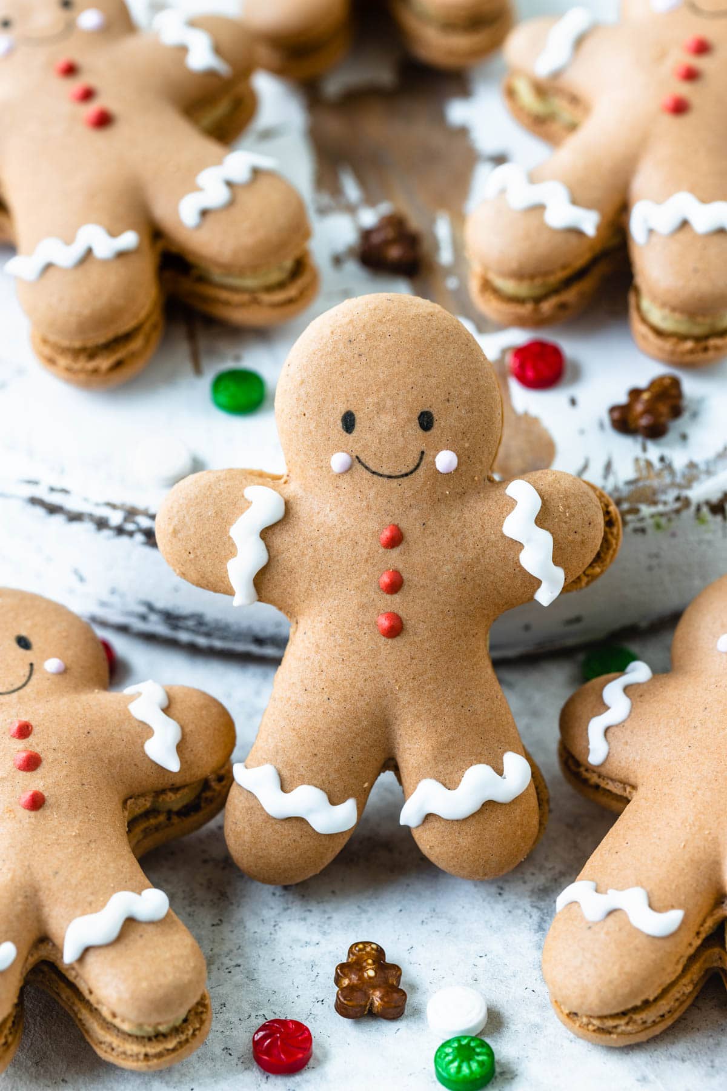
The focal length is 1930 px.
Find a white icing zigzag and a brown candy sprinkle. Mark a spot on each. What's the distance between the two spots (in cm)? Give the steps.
White icing zigzag: at (468, 791), depth ~ 24.9 cm
Brown candy sprinkle: at (368, 984), depth ~ 24.9 cm
Difference across the image ~ 2.8 cm
Depth difference = 24.9 - 24.9 = 0.0 cm
Distance = sqrt(difference across the image**2 + depth difference**2) = sqrt(2.8**2 + 0.0**2) = 2.8 cm
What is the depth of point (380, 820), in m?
0.27
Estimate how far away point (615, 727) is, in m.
0.26
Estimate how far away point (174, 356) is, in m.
0.30
